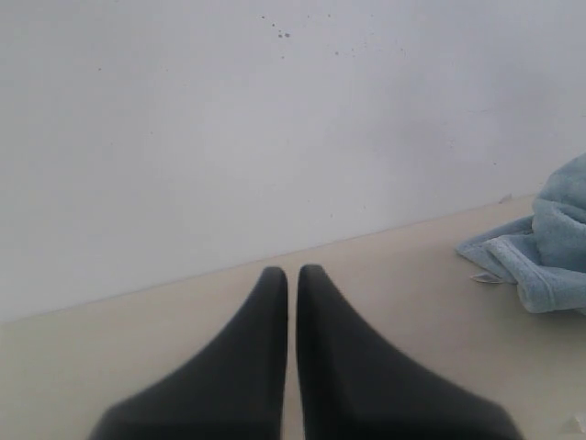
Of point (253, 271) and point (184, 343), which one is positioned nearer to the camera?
point (184, 343)

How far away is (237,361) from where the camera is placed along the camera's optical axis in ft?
0.235

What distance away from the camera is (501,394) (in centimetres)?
37.7

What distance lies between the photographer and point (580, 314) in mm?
445

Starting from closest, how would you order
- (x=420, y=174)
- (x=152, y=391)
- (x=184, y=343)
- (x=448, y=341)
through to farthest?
(x=152, y=391) < (x=448, y=341) < (x=184, y=343) < (x=420, y=174)

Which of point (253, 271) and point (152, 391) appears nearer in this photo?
point (152, 391)

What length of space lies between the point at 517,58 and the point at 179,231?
21.64 inches

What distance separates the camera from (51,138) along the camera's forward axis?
62.0 centimetres

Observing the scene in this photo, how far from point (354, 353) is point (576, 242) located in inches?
18.23

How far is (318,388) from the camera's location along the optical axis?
74 millimetres

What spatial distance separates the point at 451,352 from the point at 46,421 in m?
0.418

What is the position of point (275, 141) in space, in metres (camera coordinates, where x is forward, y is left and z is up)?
(0.651, 0.026, 0.113)

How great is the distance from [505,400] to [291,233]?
403mm

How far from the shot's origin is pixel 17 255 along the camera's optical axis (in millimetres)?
687

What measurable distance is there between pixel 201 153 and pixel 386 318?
34.1 centimetres

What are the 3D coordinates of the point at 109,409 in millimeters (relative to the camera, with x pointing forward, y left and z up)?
(481, 189, -195)

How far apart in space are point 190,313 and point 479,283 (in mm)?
373

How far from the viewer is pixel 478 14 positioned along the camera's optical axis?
0.601 m

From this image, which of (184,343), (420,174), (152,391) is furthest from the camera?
(420,174)

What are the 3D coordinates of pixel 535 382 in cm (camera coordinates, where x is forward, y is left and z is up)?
(38.1, -19.8, -13.3)

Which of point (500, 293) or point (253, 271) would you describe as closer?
point (500, 293)

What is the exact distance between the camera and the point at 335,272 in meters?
0.633

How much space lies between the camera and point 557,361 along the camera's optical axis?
39.7 cm
